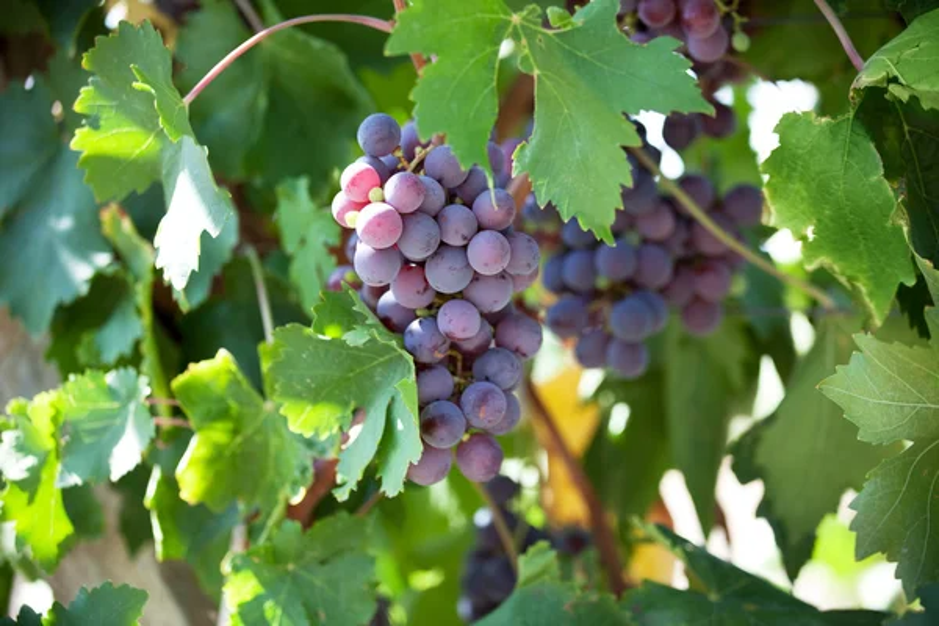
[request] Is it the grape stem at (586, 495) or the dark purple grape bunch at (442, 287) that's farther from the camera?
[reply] The grape stem is farther.
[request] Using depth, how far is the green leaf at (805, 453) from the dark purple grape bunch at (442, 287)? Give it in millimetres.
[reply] approx 252 millimetres
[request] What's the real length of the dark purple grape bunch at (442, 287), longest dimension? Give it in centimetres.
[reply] Estimated 14.5 centimetres.
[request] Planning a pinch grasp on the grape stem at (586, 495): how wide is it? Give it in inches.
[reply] Best guess: 0.3 inches.
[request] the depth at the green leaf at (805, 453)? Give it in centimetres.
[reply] 73.6 centimetres from the camera.
